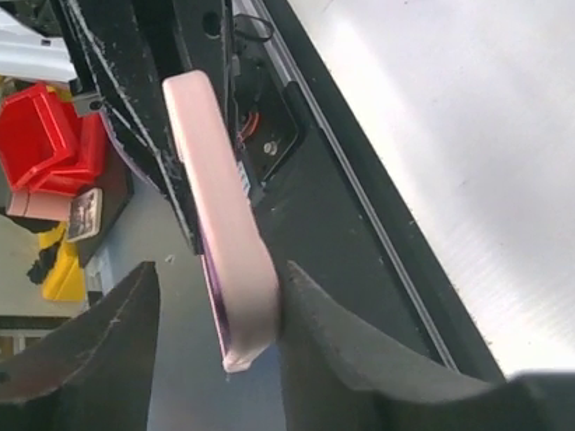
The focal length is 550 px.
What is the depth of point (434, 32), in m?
0.379
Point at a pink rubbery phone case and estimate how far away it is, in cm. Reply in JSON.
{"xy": [239, 272], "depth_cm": 12.0}
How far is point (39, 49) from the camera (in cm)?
46.0
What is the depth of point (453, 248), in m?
0.345
